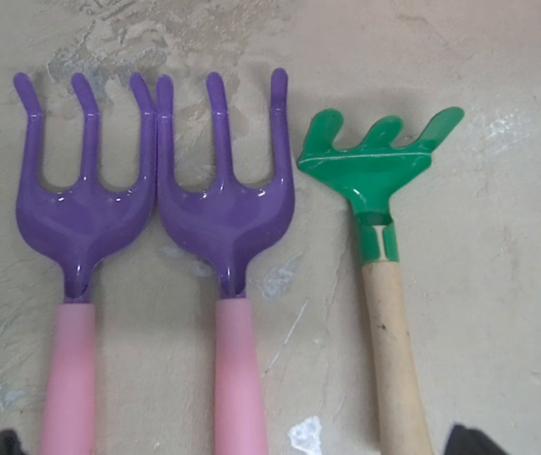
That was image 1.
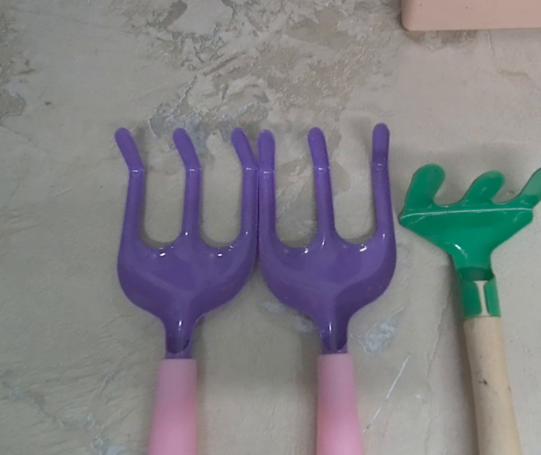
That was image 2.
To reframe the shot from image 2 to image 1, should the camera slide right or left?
Right.

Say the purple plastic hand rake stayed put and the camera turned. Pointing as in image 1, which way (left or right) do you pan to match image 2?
Left.

